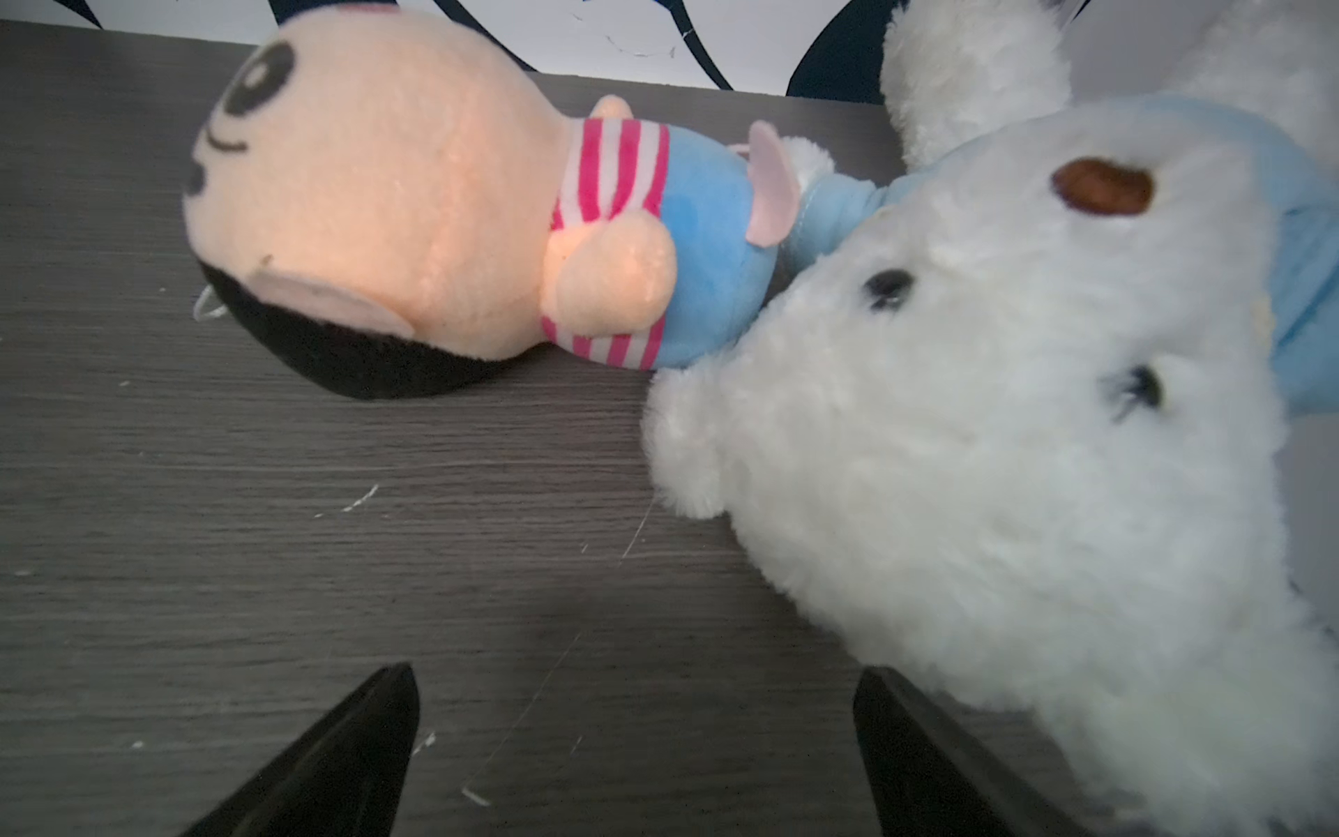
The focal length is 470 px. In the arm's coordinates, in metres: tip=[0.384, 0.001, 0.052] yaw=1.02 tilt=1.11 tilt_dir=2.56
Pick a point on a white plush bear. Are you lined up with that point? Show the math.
White plush bear: at (1015, 435)
Spot straight below the gripper: (637, 717)
Gap right in the image: about 0.067 m
Gap up in the image: about 0.035 m
Image right, in the arm's axes = (cos(yaw), sin(yaw)) = (cos(1.02), sin(1.02)) = (0.523, 0.852)
Image up, in the arm's axes = (-sin(yaw), cos(yaw)) = (-0.852, 0.523)
Move = gap right * image right + gap up * image up = 0.067 * (0.523, 0.852) + 0.035 * (-0.852, 0.523) = (0.005, 0.075) m
Goal = tip + move = (0.384, 0.001) + (0.005, 0.075) = (0.389, 0.076) m
Length of the move = sqrt(0.005^2 + 0.075^2) = 0.075 m
Lined up (within 0.02 m)? 0.075 >= 0.02, so no
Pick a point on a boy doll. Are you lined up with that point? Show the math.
Boy doll: at (405, 218)
Spot straight below the gripper: (637, 717)
Gap right in the image: about -0.057 m
Gap up in the image: about 0.077 m
Image right, in the arm's axes = (cos(yaw), sin(yaw)) = (cos(1.02), sin(1.02)) = (0.523, 0.852)
Image up, in the arm's axes = (-sin(yaw), cos(yaw)) = (-0.852, 0.523)
Move = gap right * image right + gap up * image up = -0.057 * (0.523, 0.852) + 0.077 * (-0.852, 0.523) = (-0.095, -0.008) m
Goal = tip + move = (0.384, 0.001) + (-0.095, -0.008) = (0.289, -0.007) m
Length of the move = sqrt((-0.095)^2 + (-0.008)^2) = 0.095 m
Lined up (within 0.02 m)? 0.095 >= 0.02, so no
